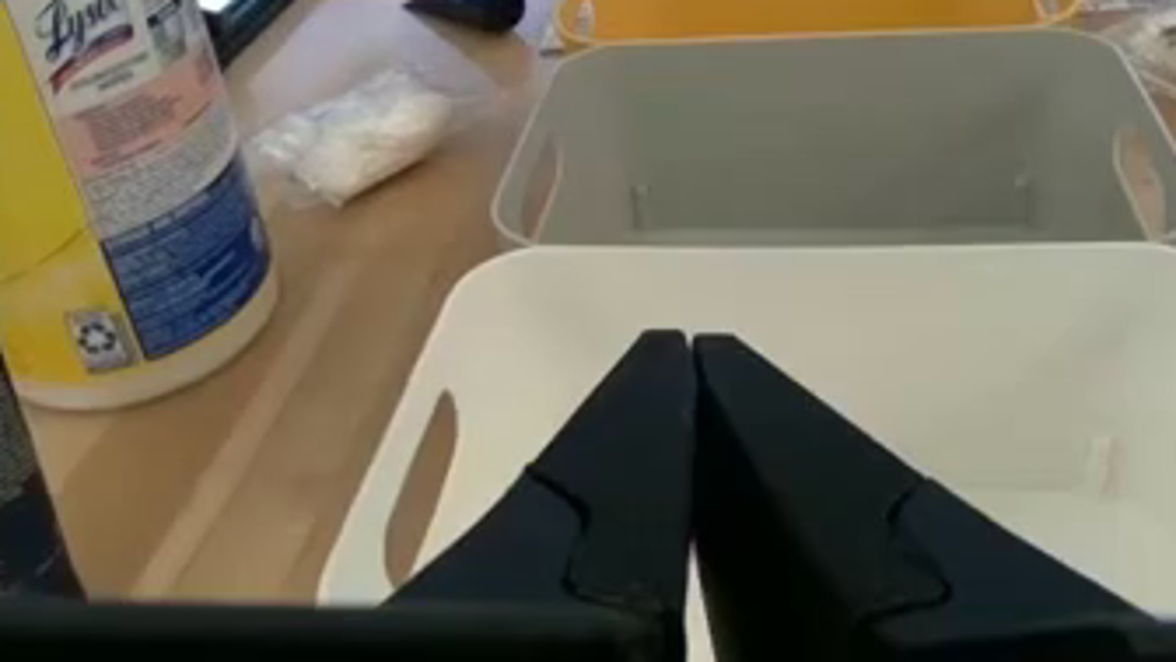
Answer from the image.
The blue label at (190, 260) has a width of 2 in.
From the blue label at (190, 260) to the white tray at (1069, 376) it is 11 in.
